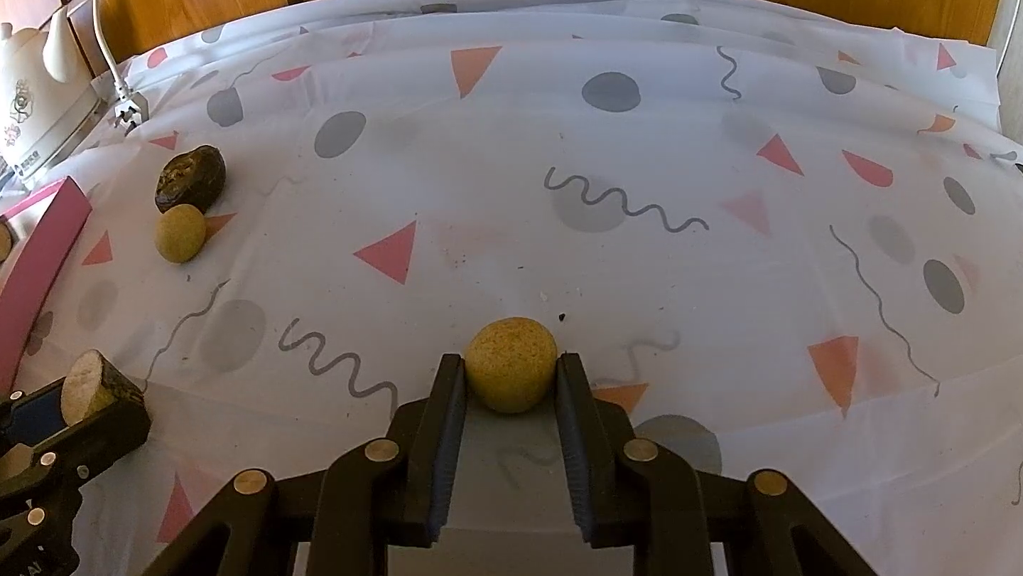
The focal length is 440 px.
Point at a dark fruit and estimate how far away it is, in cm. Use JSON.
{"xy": [192, 179], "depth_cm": 17.1}
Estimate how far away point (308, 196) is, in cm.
18.3
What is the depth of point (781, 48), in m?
0.245
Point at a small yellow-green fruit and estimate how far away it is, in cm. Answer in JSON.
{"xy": [509, 362], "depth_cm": 11.2}
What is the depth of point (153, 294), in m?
0.148
